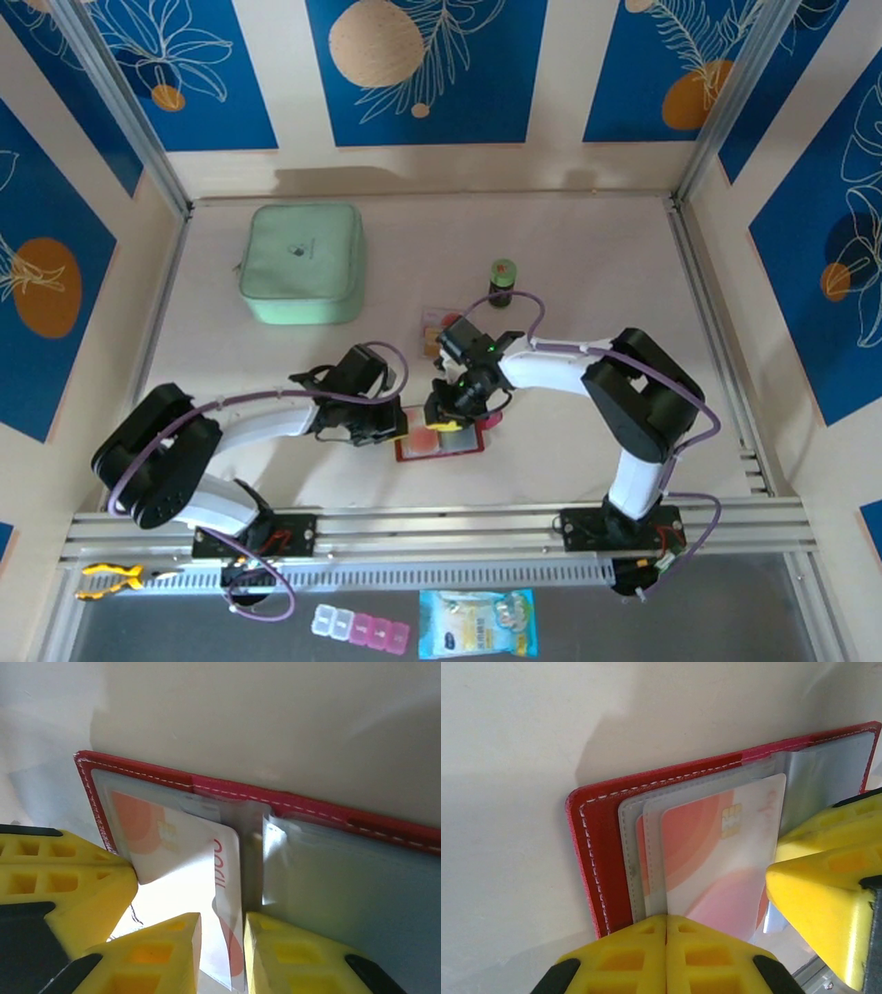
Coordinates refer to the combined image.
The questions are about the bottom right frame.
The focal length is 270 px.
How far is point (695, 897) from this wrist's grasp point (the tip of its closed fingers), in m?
0.015

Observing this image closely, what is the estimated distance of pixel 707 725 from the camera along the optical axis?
0.082 metres

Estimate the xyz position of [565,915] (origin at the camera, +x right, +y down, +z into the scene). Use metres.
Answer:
(-0.028, 0.025, 0.078)

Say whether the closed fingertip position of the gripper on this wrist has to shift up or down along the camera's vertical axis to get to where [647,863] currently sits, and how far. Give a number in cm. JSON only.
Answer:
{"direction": "up", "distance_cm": 2.4}

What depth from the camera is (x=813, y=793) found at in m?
0.120

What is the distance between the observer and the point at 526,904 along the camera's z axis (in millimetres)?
70

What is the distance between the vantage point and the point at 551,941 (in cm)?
7.9

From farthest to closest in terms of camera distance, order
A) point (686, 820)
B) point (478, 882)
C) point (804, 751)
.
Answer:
1. point (804, 751)
2. point (686, 820)
3. point (478, 882)

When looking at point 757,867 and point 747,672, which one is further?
point 757,867

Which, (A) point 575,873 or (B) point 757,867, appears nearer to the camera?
(A) point 575,873

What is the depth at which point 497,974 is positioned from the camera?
0.240 feet

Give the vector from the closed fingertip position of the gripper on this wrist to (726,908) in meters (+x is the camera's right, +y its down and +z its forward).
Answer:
(0.025, -0.002, 0.018)

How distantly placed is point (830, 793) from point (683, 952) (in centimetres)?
10.9

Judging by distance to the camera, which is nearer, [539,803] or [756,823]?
[539,803]

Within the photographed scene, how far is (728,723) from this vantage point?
8.6cm

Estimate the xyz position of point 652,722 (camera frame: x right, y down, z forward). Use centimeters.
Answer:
(-0.3, -2.8, 7.1)

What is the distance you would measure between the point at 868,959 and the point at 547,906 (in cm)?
8.9

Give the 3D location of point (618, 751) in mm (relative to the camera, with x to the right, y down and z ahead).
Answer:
(-11, -19, 69)

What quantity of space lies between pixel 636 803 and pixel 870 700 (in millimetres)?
134

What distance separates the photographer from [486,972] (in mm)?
71

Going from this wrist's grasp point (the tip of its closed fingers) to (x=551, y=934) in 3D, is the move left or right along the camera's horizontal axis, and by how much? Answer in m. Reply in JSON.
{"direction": "left", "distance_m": 0.034}

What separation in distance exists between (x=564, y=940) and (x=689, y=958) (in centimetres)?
3.8

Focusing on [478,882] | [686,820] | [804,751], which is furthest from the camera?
[804,751]

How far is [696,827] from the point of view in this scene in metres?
0.086

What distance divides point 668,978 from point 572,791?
48 mm

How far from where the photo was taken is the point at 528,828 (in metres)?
0.064

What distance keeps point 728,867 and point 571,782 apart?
65mm
